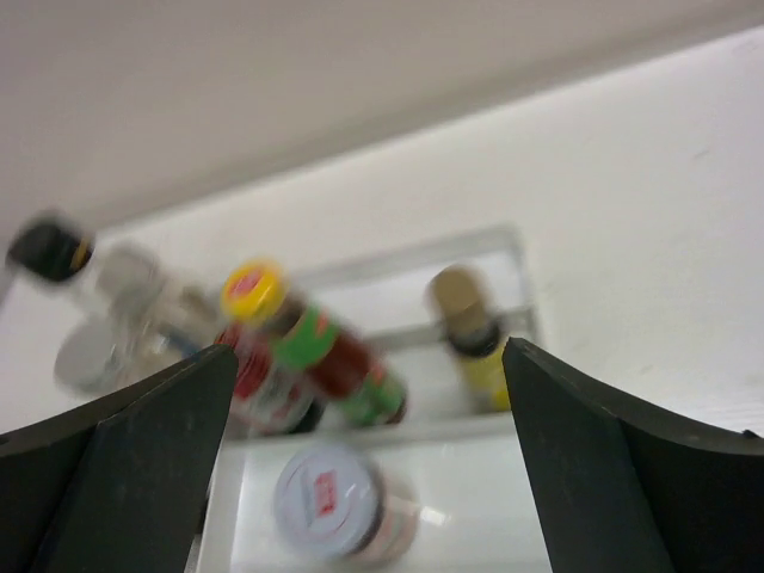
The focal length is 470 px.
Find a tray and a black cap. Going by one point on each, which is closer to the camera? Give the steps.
Tray: pixel (462, 468), depth ≈ 33.5 cm
Black cap: pixel (49, 247), depth ≈ 21.3 cm
Comparison: 21.3 < 33.5
Closer to the camera: black cap
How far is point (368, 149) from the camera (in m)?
0.557
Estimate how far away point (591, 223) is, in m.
0.400
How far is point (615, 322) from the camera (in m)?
0.350
